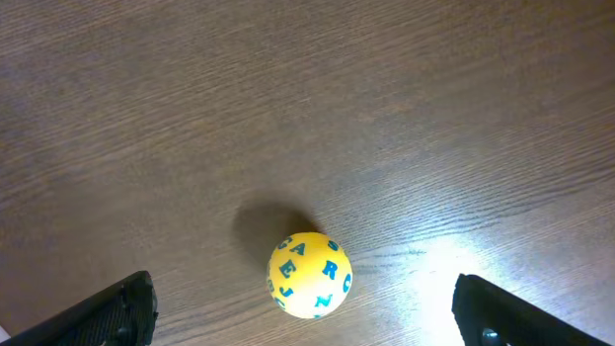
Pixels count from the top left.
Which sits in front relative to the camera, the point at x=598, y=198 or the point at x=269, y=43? the point at x=269, y=43
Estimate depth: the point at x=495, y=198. 11.8 inches
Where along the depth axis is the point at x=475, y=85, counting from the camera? 11.0 inches
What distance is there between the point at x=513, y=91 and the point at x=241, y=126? 9.6 inches
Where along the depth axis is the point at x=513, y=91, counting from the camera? 11.2 inches
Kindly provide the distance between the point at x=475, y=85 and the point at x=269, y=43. 7.1 inches
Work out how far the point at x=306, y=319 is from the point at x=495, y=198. 8.3 inches
